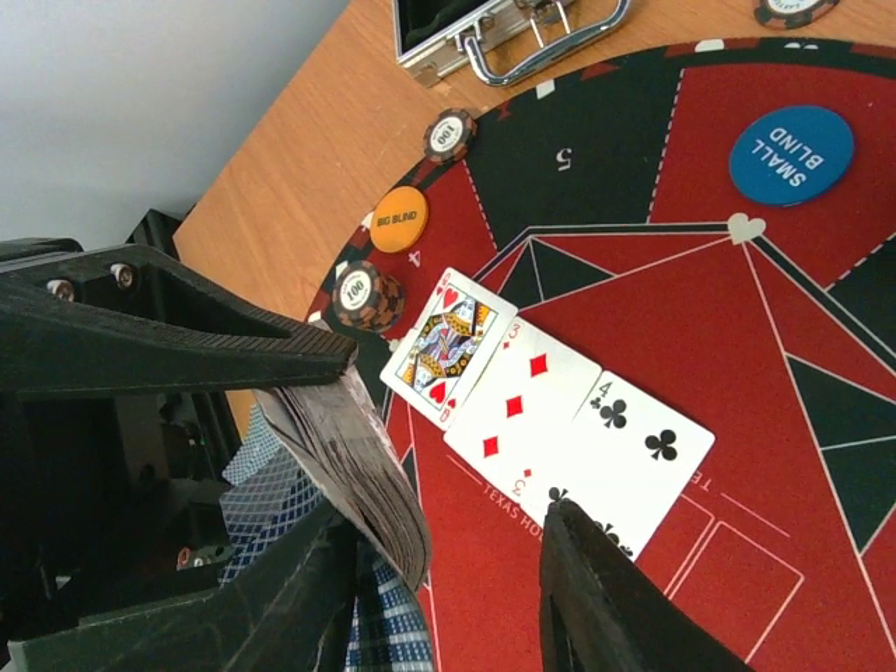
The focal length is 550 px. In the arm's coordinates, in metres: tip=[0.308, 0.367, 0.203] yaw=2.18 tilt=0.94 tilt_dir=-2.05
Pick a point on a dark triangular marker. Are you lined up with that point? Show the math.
Dark triangular marker: at (863, 469)
Going straight down, the gripper lands at: (682, 511)
Offset right in the picture ≈ 0.069 m
Offset up in the picture ≈ 0.015 m
Picture right, in the arm's axes = (cos(yaw), sin(yaw)) = (cos(2.18), sin(2.18)) = (-0.572, 0.820)
Picture up, in the arm's axes = (-sin(yaw), cos(yaw)) = (-0.820, -0.572)
Move = offset right × picture right + offset up × picture up = 0.069 × (-0.572, 0.820) + 0.015 × (-0.820, -0.572) = (-0.052, 0.048) m
Goal = tip + move = (0.308, 0.367) + (-0.052, 0.048) = (0.256, 0.415) m
Distance to move = √((-0.052)² + 0.048²) = 0.071 m
Lined up (within 0.02 m)? 0.071 ≥ 0.02, so no
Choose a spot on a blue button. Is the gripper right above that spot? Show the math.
Blue button: at (794, 153)
Going straight down, the gripper lands at: (682, 511)
Offset right in the picture ≈ 0.070 m
Offset up in the picture ≈ 0.157 m
Picture right, in the arm's axes = (cos(yaw), sin(yaw)) = (cos(2.18), sin(2.18)) = (-0.572, 0.820)
Picture up, in the arm's axes = (-sin(yaw), cos(yaw)) = (-0.820, -0.572)
Move = offset right × picture right + offset up × picture up = 0.070 × (-0.572, 0.820) + 0.157 × (-0.820, -0.572) = (-0.169, -0.032) m
Goal = tip + move = (0.308, 0.367) + (-0.169, -0.032) = (0.139, 0.335) m
Distance to move = √((-0.169)² + (-0.032)²) = 0.172 m
Lined up (within 0.02 m)? 0.172 ≥ 0.02, so no
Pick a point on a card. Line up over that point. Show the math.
Card: at (437, 364)
Going straight down, the gripper lands at: (682, 511)
Offset right in the picture ≈ -0.132 m
Offset up in the picture ≈ 0.087 m
Picture right, in the arm's axes = (cos(yaw), sin(yaw)) = (cos(2.18), sin(2.18)) = (-0.572, 0.820)
Picture up, in the arm's axes = (-sin(yaw), cos(yaw)) = (-0.820, -0.572)
Move = offset right × picture right + offset up × picture up = -0.132 × (-0.572, 0.820) + 0.087 × (-0.820, -0.572) = (0.004, -0.158) m
Goal = tip + move = (0.308, 0.367) + (0.004, -0.158) = (0.312, 0.209) m
Distance to move = √(0.004² + (-0.158)²) = 0.158 m
Already lined up (within 0.02 m)? 0.158 ≥ 0.02, so no
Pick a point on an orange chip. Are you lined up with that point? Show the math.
Orange chip: at (399, 216)
Going straight down, the gripper lands at: (682, 511)
Offset right in the picture ≈ -0.160 m
Offset up in the picture ≈ 0.197 m
Picture right, in the arm's axes = (cos(yaw), sin(yaw)) = (cos(2.18), sin(2.18)) = (-0.572, 0.820)
Picture up, in the arm's axes = (-sin(yaw), cos(yaw)) = (-0.820, -0.572)
Move = offset right × picture right + offset up × picture up = -0.160 × (-0.572, 0.820) + 0.197 × (-0.820, -0.572) = (-0.070, -0.244) m
Goal = tip + move = (0.308, 0.367) + (-0.070, -0.244) = (0.238, 0.123) m
Distance to move = √((-0.070)² + (-0.244)²) = 0.254 m
Lined up (within 0.02 m)? 0.254 ≥ 0.02, so no
